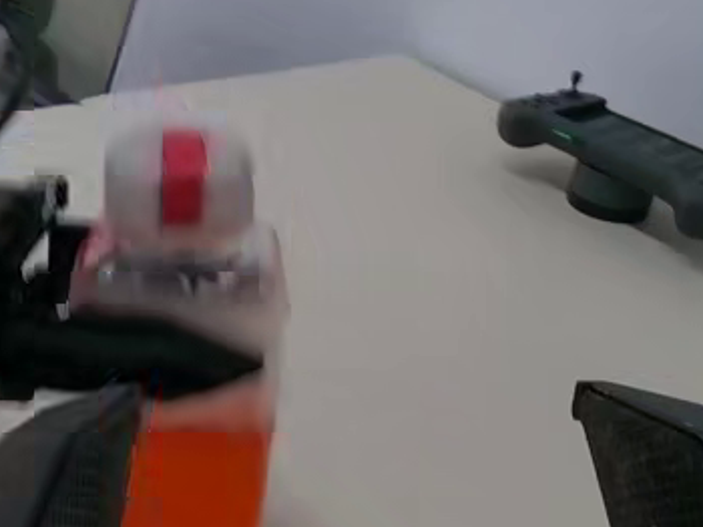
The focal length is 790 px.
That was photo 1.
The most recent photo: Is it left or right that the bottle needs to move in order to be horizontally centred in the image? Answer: right
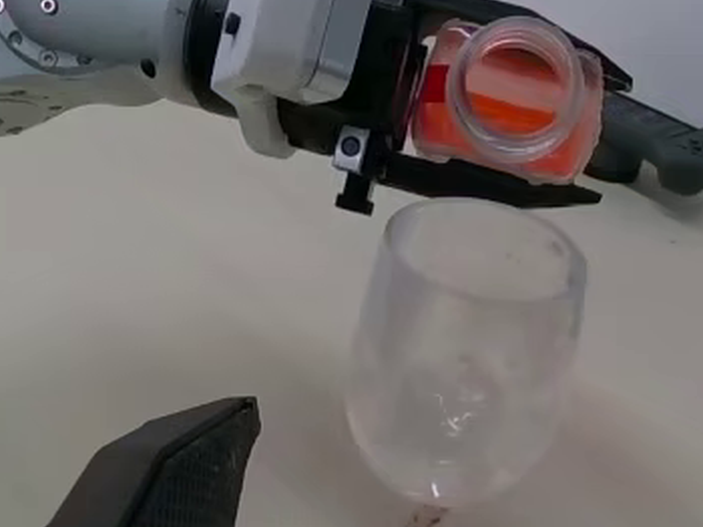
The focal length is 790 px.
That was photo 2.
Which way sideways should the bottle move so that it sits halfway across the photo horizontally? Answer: left
